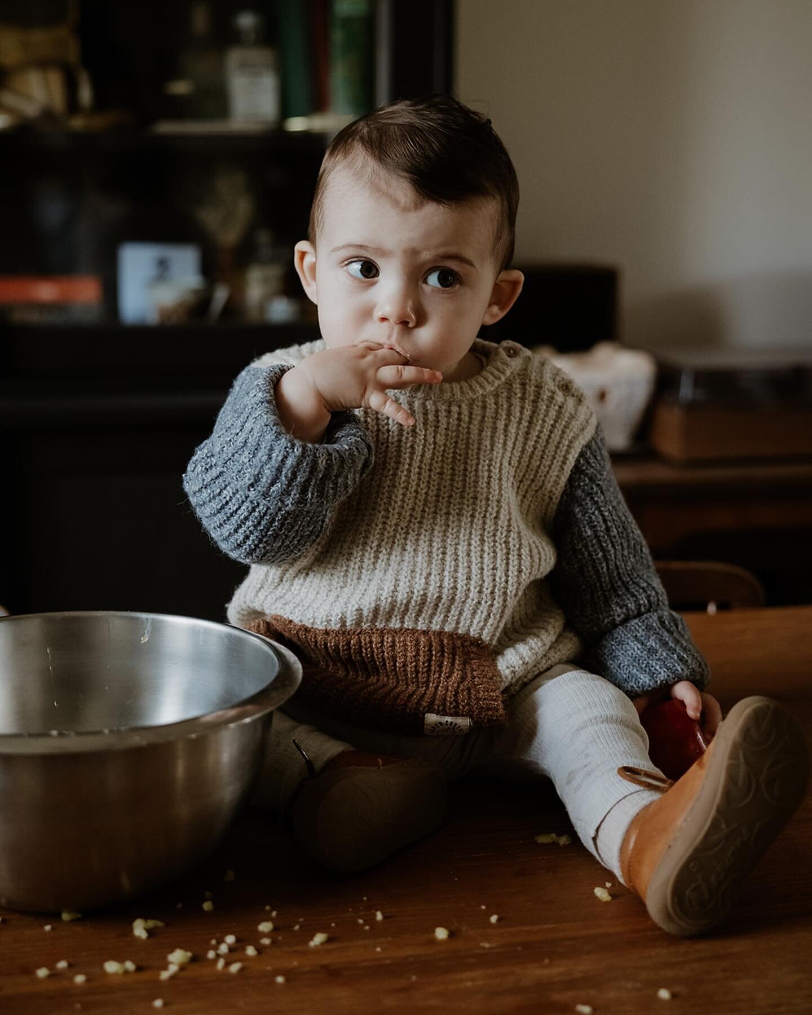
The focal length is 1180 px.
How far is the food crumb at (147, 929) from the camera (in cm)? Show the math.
Edges: (131, 925), (164, 925)
Actual size ≈ 2.0 cm
Size in the image = 164 - 131 = 33 px
Depth = focal length * actual size / size in the image = 1180 * 2.0 / 33 = 71.5 cm
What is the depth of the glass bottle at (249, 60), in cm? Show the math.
Edges: (249, 10), (254, 126)
Actual size ≈ 22.7 cm
Size in the image = sqrt((254 - 249)^2 + (126 - 10)^2) = 116 px
Depth = focal length * actual size / size in the image = 1180 * 22.7 / 116 = 230.9 cm
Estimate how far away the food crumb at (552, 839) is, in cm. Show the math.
Edges: (534, 838), (571, 841)
Actual size ≈ 2.7 cm
Size in the image = sqrt((571 - 534)^2 + (841 - 838)^2) = 37 px
Depth = focal length * actual size / size in the image = 1180 * 2.7 / 37 = 86.1 cm
